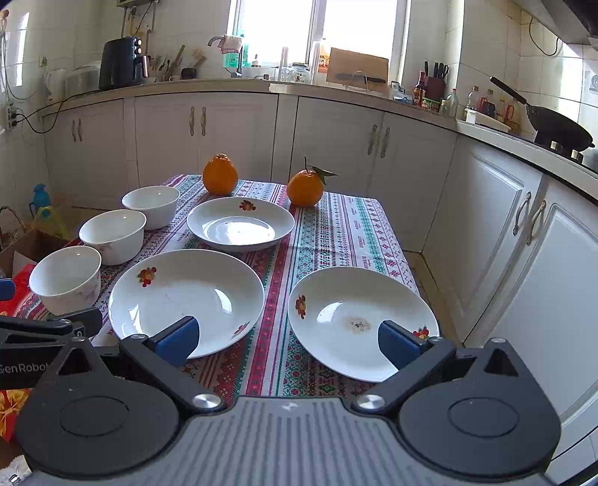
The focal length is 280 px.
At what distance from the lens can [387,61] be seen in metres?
1.281

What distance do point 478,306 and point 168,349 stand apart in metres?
1.022

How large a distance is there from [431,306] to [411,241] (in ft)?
1.208

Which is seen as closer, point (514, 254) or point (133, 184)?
point (514, 254)

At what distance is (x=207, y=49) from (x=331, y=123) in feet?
3.321

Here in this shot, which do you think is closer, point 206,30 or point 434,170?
point 434,170

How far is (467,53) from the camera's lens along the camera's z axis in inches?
38.10

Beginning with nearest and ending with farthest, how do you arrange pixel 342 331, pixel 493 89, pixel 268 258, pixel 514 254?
pixel 342 331 < pixel 268 258 < pixel 514 254 < pixel 493 89

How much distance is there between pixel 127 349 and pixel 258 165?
1.269 meters

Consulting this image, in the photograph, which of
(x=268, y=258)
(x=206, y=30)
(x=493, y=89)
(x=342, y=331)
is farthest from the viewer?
(x=206, y=30)

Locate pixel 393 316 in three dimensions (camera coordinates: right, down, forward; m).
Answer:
(0.135, 0.077, 0.339)

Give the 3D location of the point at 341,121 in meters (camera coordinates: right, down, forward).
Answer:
(0.226, -0.591, 1.101)

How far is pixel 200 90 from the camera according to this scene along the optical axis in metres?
1.043

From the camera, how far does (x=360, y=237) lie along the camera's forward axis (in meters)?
0.525

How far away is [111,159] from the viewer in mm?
1280

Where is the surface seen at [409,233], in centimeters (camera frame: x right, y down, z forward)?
(62.5, -12.2, 135.3)

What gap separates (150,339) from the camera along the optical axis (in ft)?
0.303

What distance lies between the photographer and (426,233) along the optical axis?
134.0cm

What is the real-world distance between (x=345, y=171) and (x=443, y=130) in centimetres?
51.6

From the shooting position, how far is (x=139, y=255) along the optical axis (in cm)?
39.6

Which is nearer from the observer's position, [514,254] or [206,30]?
[514,254]

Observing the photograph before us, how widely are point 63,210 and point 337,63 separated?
75.47 inches

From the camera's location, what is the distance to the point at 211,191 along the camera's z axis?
0.604 m
